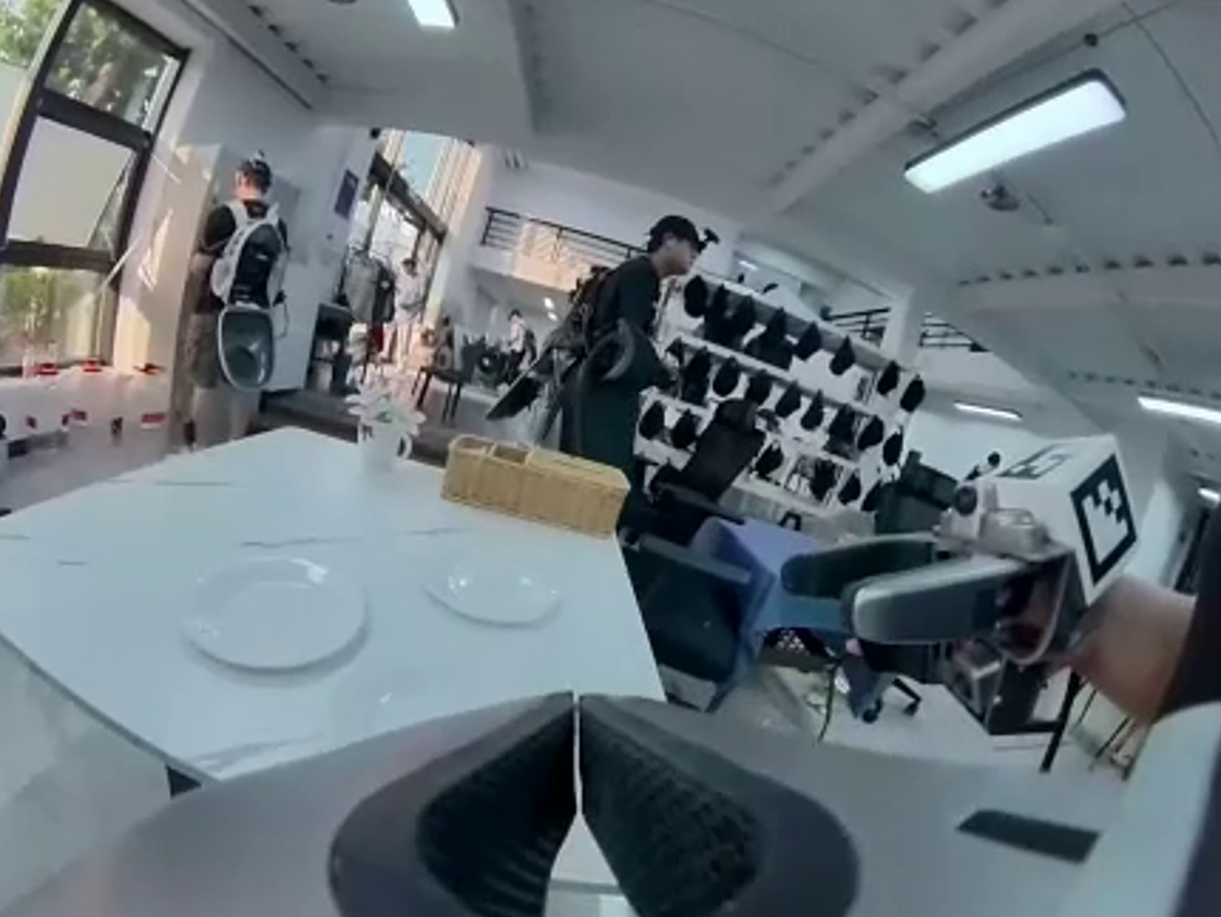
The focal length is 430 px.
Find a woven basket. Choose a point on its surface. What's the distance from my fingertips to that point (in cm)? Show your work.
Where the fingertips would meet: pixel (600, 675), depth ≈ 11.0 cm
Woven basket: pixel (521, 481), depth ≈ 71.4 cm
Ahead = object depth - fingertip depth = 71.4 - 11.0 = 60.4 cm
Right of the fingertips ≈ -9.2 cm
Down from the fingertips ≈ -4.9 cm
Straight-line distance = √(ahead² + right² + down²) = √(60.4² + (-9.2)² + (-4.9)²) = 61.3 cm
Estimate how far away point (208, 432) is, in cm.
212.6
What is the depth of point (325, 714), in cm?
25.3
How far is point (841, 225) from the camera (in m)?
2.872
